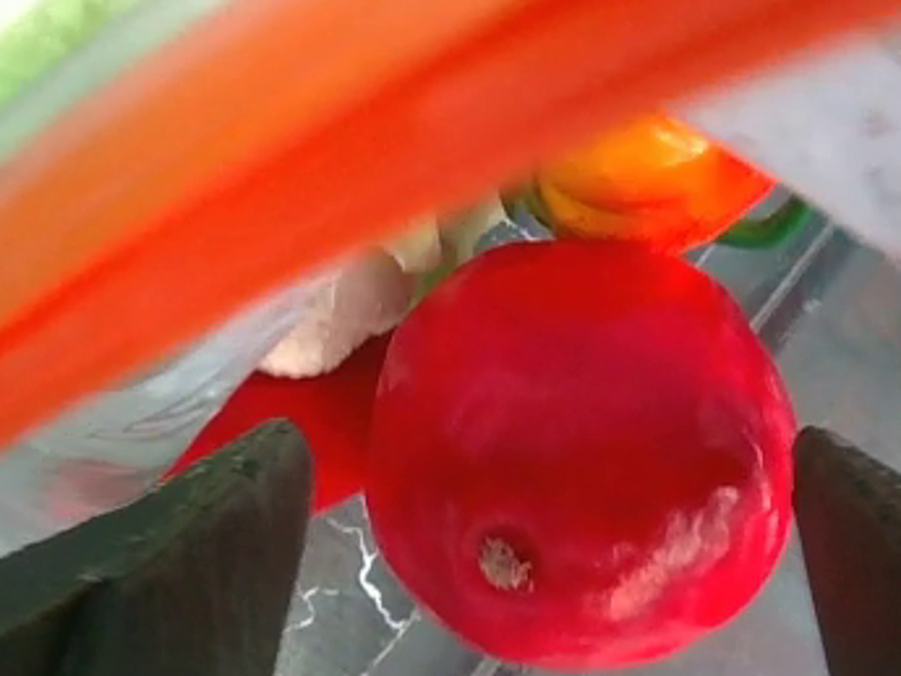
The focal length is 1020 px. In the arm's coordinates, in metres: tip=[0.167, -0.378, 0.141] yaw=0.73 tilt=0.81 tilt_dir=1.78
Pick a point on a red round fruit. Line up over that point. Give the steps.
Red round fruit: pixel (581, 476)
Going straight down, the gripper lands at: (552, 449)
Gap right in the image ~ -0.001 m
Gap up in the image ~ -0.002 m
Image right, in the arm's axes = (cos(yaw), sin(yaw)) = (cos(0.73), sin(0.73)) = (0.745, 0.667)
Image up, in the arm's axes = (-sin(yaw), cos(yaw)) = (-0.667, 0.745)
Move = gap right * image right + gap up * image up = -0.001 * (0.745, 0.667) + (-0.002) * (-0.667, 0.745) = (0.001, -0.002) m
Goal = tip + move = (0.167, -0.378) + (0.001, -0.002) = (0.168, -0.380) m
Distance to move = sqrt(0.001**2 + (-0.002)**2) = 0.002 m
Lined up already (within 0.02 m)? 0.002 < 0.02, so yes
